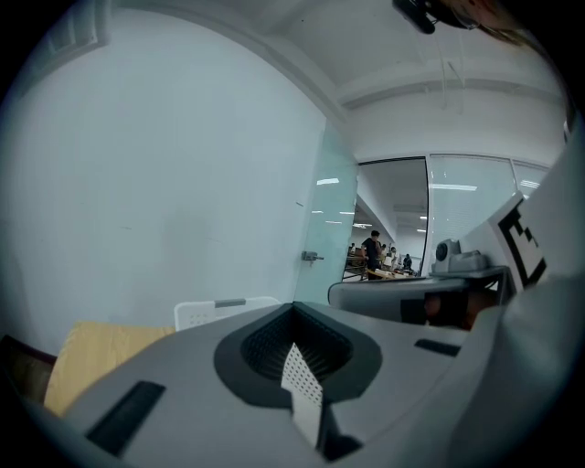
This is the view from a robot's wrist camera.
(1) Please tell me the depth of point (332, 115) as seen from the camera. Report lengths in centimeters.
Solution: 161.5 centimeters
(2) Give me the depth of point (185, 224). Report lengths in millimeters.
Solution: 585 millimeters
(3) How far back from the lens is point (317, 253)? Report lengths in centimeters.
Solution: 123.7 centimeters
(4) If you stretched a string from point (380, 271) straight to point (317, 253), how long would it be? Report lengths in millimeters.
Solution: 2230 millimeters
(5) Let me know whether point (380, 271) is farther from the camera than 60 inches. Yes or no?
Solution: yes
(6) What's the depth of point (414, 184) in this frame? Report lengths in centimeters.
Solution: 205.1 centimeters
